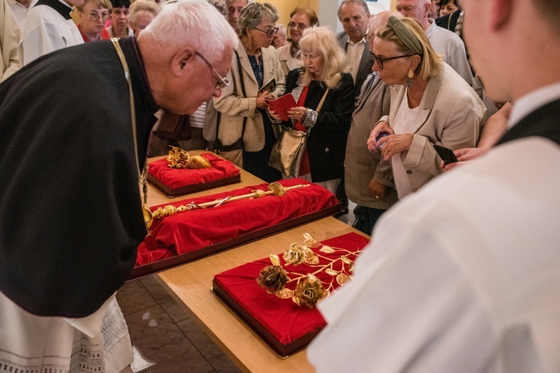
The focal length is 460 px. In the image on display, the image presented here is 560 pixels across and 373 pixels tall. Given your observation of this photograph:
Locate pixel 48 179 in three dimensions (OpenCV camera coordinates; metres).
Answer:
(-0.61, -0.02, 1.21)

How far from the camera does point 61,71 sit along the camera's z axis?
1291mm

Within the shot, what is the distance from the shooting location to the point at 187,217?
2.13 m

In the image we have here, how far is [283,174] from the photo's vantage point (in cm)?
359

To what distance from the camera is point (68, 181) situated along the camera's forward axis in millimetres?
1197

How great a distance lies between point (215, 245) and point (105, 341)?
0.63 metres

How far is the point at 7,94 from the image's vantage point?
4.63ft

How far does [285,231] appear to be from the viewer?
233 centimetres

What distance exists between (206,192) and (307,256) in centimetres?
100

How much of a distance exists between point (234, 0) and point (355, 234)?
3011 millimetres

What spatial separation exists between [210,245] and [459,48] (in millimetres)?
2362

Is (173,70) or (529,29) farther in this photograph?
(173,70)

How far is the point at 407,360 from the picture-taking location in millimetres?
477

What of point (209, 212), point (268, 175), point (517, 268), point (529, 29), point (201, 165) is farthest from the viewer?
point (268, 175)

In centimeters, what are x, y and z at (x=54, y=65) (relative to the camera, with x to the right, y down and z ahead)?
(-65, -35, 132)

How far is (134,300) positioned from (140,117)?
1.98 m

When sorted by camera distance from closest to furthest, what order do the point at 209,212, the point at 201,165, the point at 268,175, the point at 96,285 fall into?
the point at 96,285 → the point at 209,212 → the point at 201,165 → the point at 268,175

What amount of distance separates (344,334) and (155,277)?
1.57 metres

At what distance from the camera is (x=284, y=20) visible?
34.1ft

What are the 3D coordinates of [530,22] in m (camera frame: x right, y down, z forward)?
(0.29, -0.19, 0.52)

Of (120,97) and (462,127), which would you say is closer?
(120,97)

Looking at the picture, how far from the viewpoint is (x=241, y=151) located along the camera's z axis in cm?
362
